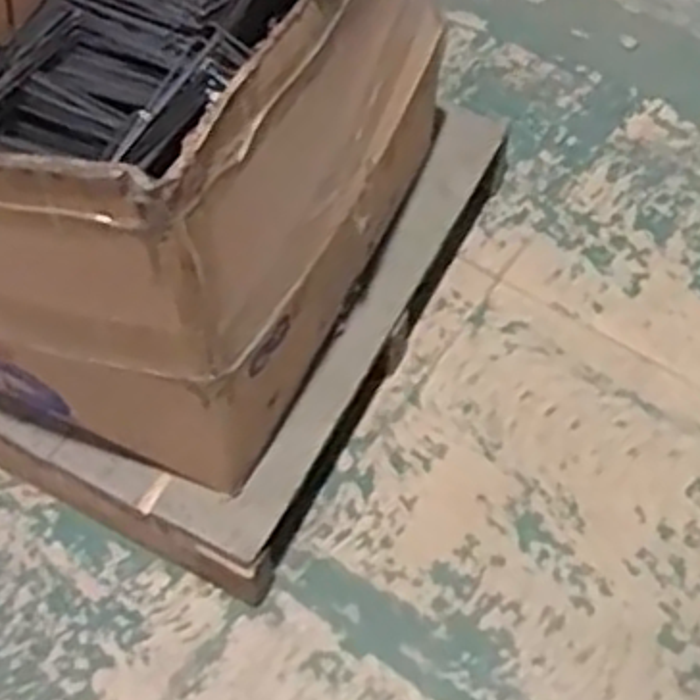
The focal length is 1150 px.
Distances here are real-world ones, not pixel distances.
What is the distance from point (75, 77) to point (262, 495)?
496 millimetres

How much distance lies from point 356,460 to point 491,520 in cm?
16.8

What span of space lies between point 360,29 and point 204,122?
0.32 m

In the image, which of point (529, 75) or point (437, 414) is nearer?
point (437, 414)

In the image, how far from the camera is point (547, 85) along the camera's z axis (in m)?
1.74

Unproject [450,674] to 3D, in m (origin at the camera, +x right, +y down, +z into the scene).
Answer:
(0.103, 0.328, 1.246)

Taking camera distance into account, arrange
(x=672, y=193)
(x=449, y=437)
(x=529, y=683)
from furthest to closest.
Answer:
1. (x=672, y=193)
2. (x=449, y=437)
3. (x=529, y=683)

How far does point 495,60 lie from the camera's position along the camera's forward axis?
1758 mm

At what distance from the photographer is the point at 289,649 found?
127.6 cm

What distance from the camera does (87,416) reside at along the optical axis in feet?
3.89

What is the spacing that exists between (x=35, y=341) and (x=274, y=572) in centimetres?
39.0

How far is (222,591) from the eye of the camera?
4.300 ft

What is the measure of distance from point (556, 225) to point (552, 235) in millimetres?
21

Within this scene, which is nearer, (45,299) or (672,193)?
(45,299)

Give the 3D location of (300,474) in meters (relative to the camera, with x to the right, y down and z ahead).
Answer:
(-0.053, 0.129, 1.252)

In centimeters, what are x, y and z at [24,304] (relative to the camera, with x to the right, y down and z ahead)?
(-29.2, -4.1, 102.6)

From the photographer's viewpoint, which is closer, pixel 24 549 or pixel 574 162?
pixel 24 549

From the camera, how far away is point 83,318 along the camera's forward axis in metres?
1.02

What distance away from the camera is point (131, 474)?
48.90 inches

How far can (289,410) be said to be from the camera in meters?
1.27

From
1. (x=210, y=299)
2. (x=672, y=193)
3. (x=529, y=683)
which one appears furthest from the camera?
(x=672, y=193)

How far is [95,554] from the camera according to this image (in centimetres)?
133.5

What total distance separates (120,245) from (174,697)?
557 millimetres
